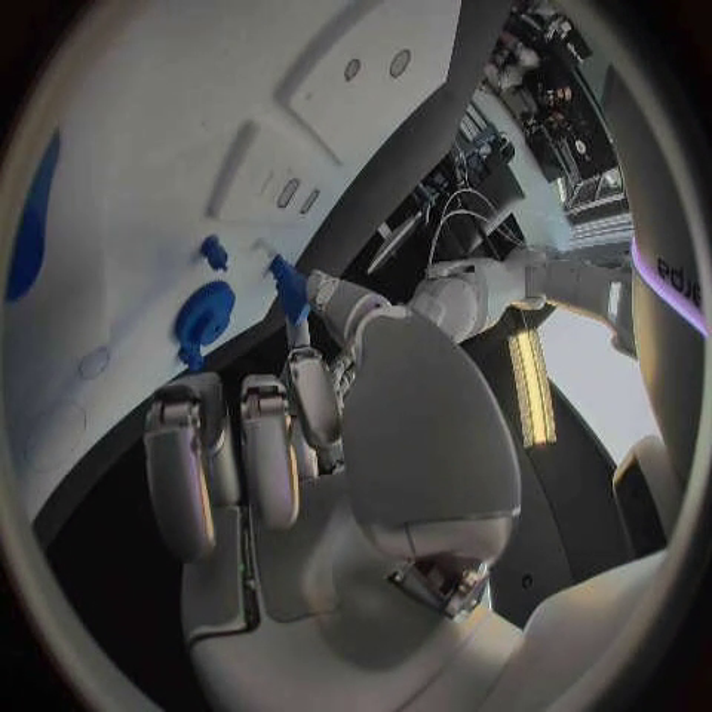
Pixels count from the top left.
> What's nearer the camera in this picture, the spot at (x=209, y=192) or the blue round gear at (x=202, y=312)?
the spot at (x=209, y=192)
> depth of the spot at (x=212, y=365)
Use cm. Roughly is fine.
~27 cm
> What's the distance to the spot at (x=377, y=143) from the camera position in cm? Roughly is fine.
~16 cm
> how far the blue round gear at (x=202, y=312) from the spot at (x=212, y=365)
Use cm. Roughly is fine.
~18 cm
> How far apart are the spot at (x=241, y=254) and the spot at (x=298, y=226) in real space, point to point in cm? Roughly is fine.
~7 cm
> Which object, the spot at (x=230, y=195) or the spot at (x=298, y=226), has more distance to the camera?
the spot at (x=298, y=226)
